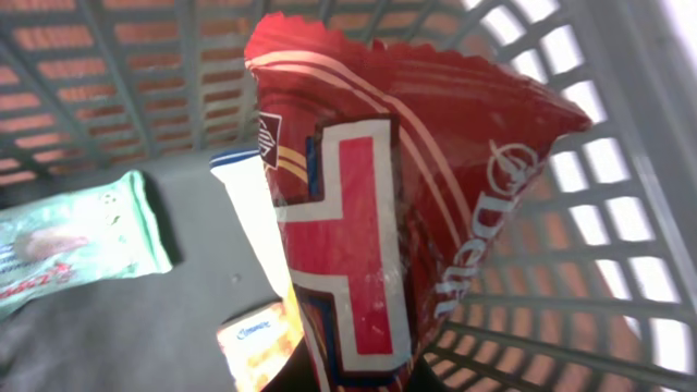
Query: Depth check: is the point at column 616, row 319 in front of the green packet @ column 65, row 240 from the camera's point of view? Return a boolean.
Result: true
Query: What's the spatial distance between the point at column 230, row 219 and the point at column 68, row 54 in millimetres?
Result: 178 mm
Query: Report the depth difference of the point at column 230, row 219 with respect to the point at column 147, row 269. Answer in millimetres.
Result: 47 mm
